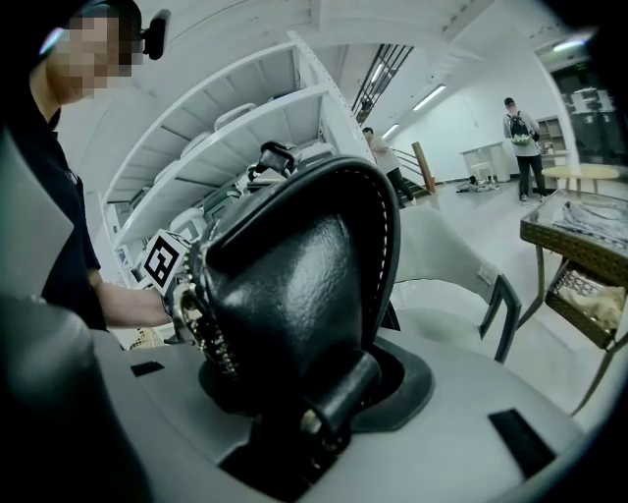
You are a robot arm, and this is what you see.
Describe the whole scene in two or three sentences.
A shiny black leather-like item with pale stitching sits on a light grey surface in the foreground, with a person in dark clothing standing at the left. Behind it are white shelves, a light-coloured chair and a woven stand. Other people are further back in a bright room with white walls.
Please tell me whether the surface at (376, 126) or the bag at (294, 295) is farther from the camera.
the surface at (376, 126)
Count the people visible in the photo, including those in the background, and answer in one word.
Three
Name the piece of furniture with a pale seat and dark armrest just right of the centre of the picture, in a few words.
A light-coloured chair
